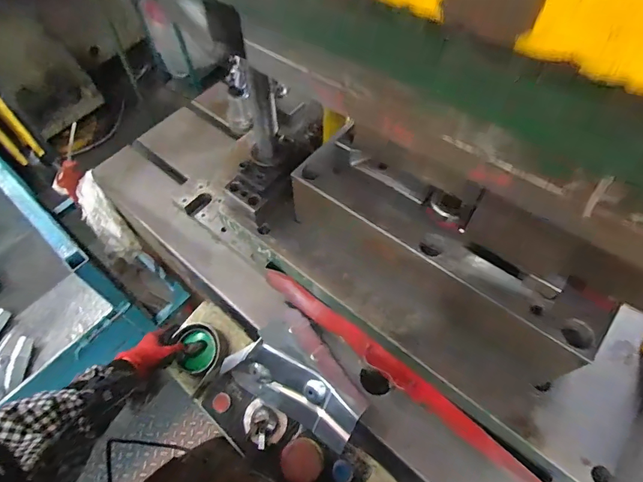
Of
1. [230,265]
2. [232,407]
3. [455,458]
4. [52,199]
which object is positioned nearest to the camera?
[455,458]

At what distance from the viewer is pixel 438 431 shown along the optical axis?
563 millimetres

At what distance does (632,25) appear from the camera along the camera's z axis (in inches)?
5.40

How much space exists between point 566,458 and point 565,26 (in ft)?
1.509

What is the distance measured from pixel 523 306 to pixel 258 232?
1.189 feet

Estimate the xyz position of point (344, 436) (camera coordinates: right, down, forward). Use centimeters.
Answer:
(3.0, 27.1, 54.5)

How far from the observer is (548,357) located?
1.569 feet

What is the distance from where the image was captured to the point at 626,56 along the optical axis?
0.144 metres

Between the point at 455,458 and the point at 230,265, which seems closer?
the point at 455,458

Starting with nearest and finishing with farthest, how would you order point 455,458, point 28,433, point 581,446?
point 28,433 → point 581,446 → point 455,458

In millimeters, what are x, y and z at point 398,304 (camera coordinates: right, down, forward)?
(100, 84, 528)

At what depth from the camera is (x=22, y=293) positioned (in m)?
1.165

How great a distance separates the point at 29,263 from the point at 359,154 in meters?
1.256

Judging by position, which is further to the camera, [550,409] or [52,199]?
[52,199]

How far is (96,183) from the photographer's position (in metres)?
0.826

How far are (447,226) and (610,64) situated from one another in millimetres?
303

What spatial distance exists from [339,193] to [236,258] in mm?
283

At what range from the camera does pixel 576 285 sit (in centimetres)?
42.0

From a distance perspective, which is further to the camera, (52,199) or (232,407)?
(52,199)

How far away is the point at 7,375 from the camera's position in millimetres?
986

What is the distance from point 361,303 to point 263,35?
35.1 cm

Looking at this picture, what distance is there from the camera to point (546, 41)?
155 mm

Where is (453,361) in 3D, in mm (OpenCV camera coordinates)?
(163, 151, 504)
